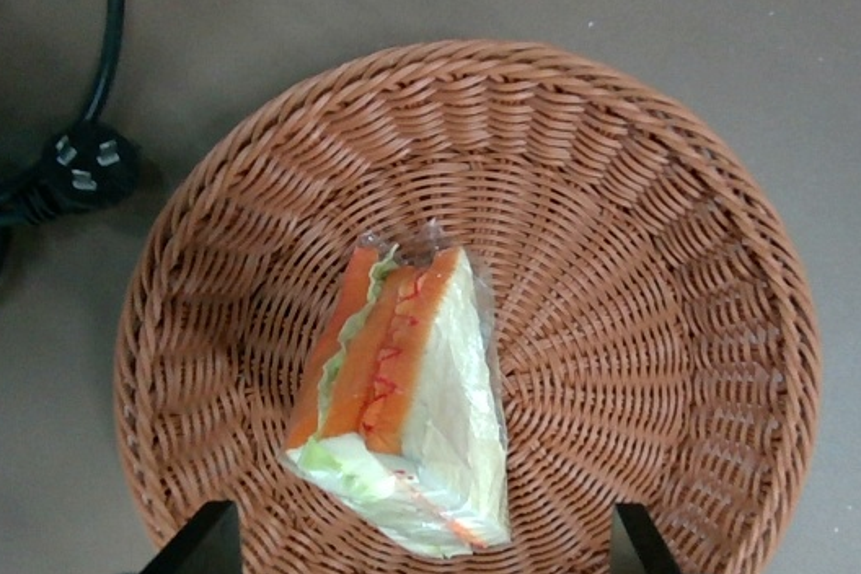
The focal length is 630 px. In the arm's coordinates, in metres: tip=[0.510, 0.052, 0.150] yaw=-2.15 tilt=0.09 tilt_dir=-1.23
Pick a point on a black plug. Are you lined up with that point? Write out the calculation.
Black plug: pixel (87, 167)
Going straight down, the gripper lands at: (431, 473)
Offset right in the picture ≈ -0.146 m
Offset up in the picture ≈ 0.105 m
Picture right, in the arm's axes = (cos(yaw), sin(yaw)) = (cos(-2.15), sin(-2.15)) = (-0.547, -0.837)
Picture up, in the arm's axes = (-sin(yaw), cos(yaw)) = (0.837, -0.547)
Move = offset right · picture right + offset up · picture up = -0.146 · (-0.547, -0.837) + 0.105 · (0.837, -0.547) = (0.168, 0.065) m
Target = tip + move = (0.510, 0.052) + (0.168, 0.065) = (0.678, 0.117) m
Distance to move = √(0.168² + 0.065²) = 0.180 m
Lined up (within 0.02 m)? 0.180 ≥ 0.02, so no
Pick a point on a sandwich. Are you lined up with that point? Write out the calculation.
Sandwich: pixel (405, 403)
Going straight down, the gripper lands at: (431, 473)
Offset right in the picture ≈ -0.008 m
Offset up in the picture ≈ 0.023 m
Picture right, in the arm's axes = (cos(yaw), sin(yaw)) = (cos(-2.15), sin(-2.15)) = (-0.547, -0.837)
Picture up, in the arm's axes = (-sin(yaw), cos(yaw)) = (0.837, -0.547)
Move = offset right · picture right + offset up · picture up = -0.008 · (-0.547, -0.837) + 0.023 · (0.837, -0.547) = (0.024, -0.006) m
Target = tip + move = (0.510, 0.052) + (0.024, -0.006) = (0.534, 0.046) m
Distance to move = √(0.024² + (-0.006)²) = 0.025 m
Lined up (within 0.02 m)? 0.025 ≥ 0.02, so no
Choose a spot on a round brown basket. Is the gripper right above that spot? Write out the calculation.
Round brown basket: pixel (669, 238)
Going straight down, the gripper lands at: (431, 473)
Offset right in the picture ≈ 0.110 m
Offset up in the picture ≈ 0.073 m
Picture right, in the arm's axes = (cos(yaw), sin(yaw)) = (cos(-2.15), sin(-2.15)) = (-0.547, -0.837)
Picture up, in the arm's axes = (-sin(yaw), cos(yaw)) = (0.837, -0.547)
Move = offset right · picture right + offset up · picture up = 0.110 · (-0.547, -0.837) + 0.073 · (0.837, -0.547) = (0.001, -0.132) m
Target = tip + move = (0.510, 0.052) + (0.001, -0.132) = (0.511, -0.080) m
Distance to move = √(0.001² + (-0.132)²) = 0.132 m
Lined up (within 0.02 m)? 0.132 ≥ 0.02, so no
